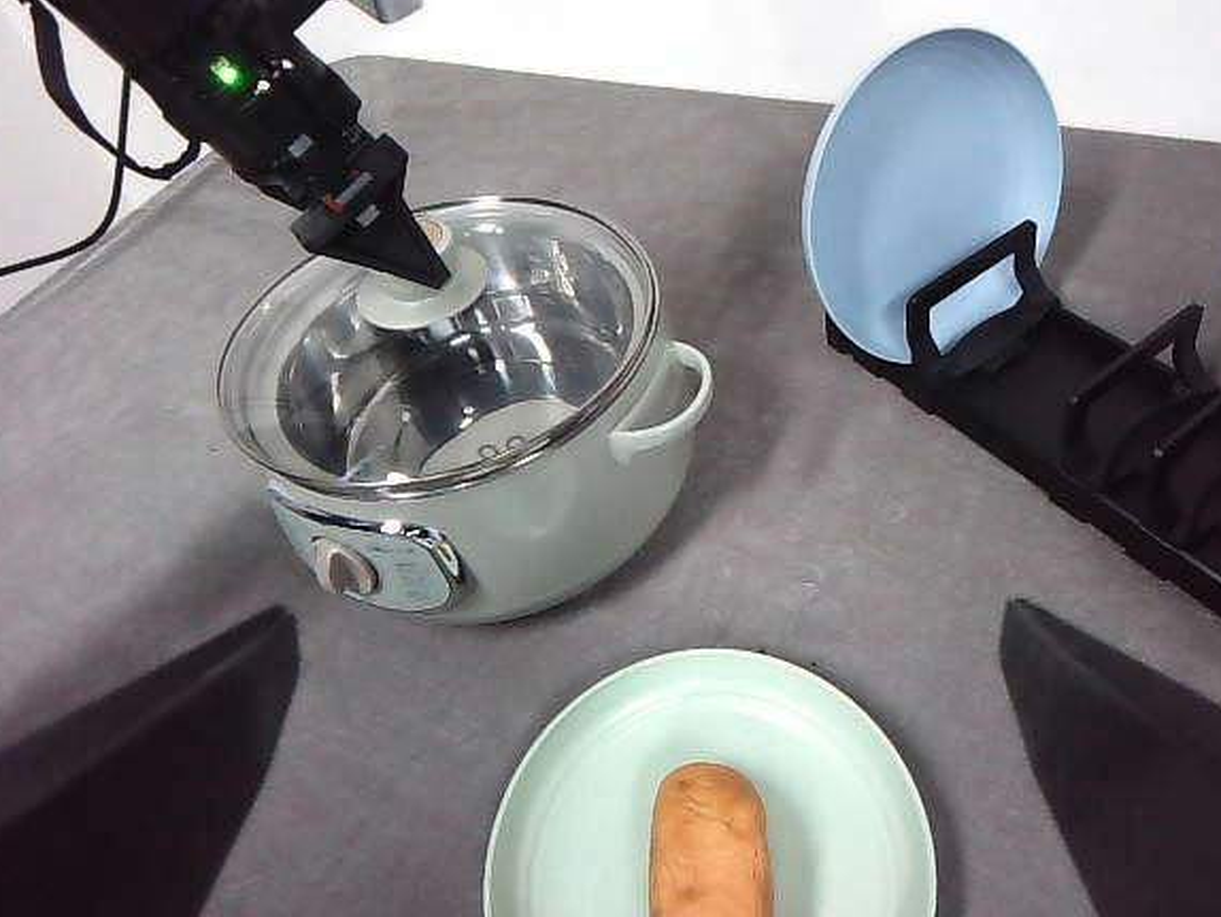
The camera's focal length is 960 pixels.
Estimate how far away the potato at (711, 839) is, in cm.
40.9
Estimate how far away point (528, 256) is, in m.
0.606
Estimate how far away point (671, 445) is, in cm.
51.7
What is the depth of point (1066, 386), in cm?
59.5
